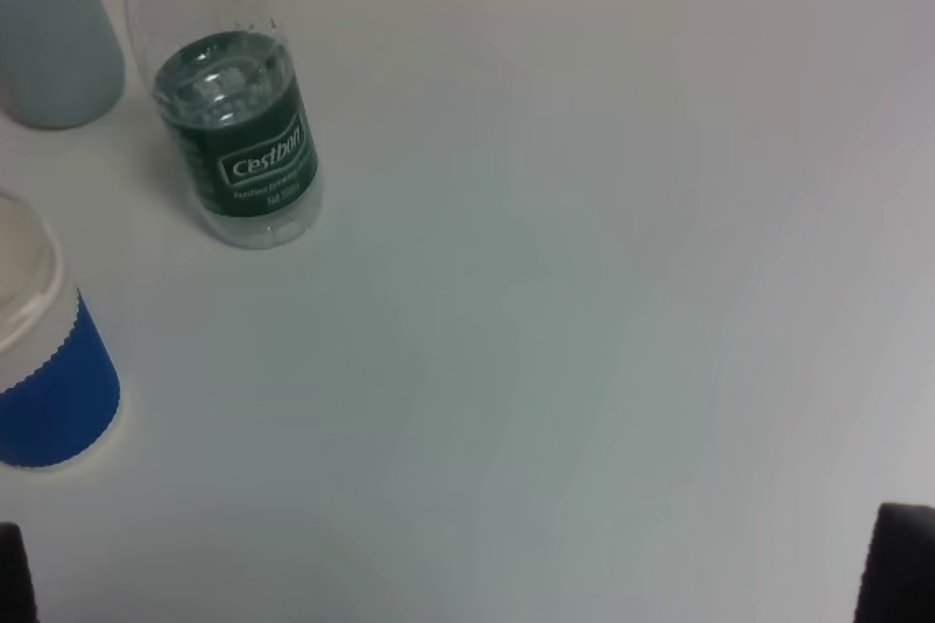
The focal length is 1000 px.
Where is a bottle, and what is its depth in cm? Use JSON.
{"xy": [211, 46], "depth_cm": 36.3}
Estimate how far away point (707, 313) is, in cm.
40.9
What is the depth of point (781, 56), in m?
0.51
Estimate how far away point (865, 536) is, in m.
0.35
